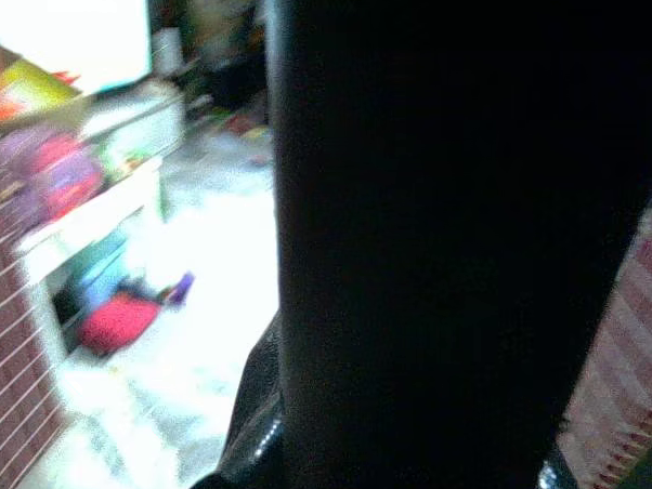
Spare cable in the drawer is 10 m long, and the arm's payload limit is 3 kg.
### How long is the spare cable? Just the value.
10 m

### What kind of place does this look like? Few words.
a cluttered indoor room

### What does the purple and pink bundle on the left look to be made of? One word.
fabric

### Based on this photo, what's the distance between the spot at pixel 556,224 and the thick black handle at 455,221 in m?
Approximately 0.011 metres.

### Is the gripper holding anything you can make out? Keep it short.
can't tell, a big dark shape blocks the view

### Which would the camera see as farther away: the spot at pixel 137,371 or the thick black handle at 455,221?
The spot at pixel 137,371 lies farther out.

